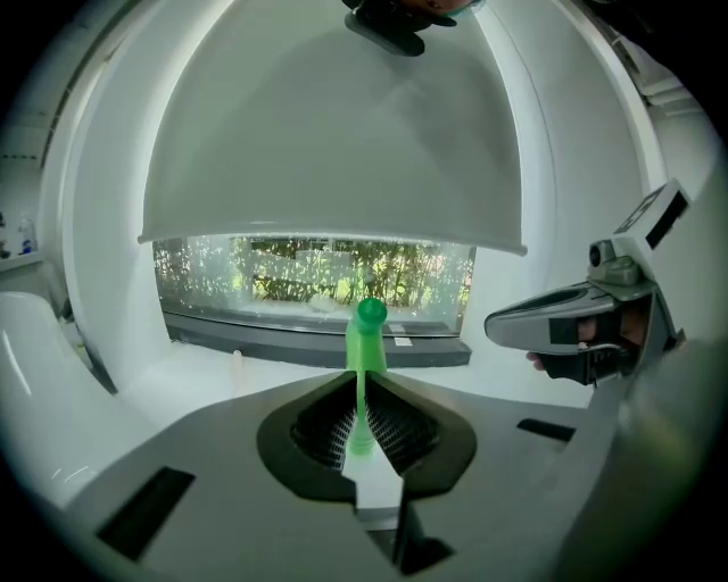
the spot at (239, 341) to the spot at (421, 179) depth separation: 14.6 centimeters
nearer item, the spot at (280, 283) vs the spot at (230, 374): The spot at (230, 374)
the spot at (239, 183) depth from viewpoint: 20.7 centimeters
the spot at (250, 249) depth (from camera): 52.4 centimeters
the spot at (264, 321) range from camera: 47.6 centimeters
